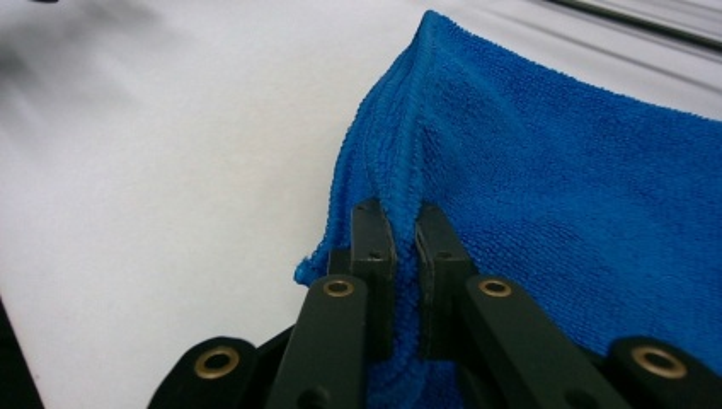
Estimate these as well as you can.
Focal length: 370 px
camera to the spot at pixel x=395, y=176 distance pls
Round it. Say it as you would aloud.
ten centimetres
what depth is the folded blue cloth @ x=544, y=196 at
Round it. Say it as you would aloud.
thirteen centimetres
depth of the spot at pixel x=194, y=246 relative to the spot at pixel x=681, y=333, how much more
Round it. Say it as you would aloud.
seven centimetres
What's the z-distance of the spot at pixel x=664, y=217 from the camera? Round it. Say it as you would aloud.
thirteen centimetres
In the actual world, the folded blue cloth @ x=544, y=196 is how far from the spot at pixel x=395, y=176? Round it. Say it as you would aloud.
seven centimetres
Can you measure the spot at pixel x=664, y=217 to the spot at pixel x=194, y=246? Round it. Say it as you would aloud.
nineteen centimetres
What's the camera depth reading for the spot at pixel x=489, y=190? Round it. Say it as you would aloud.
thirteen centimetres
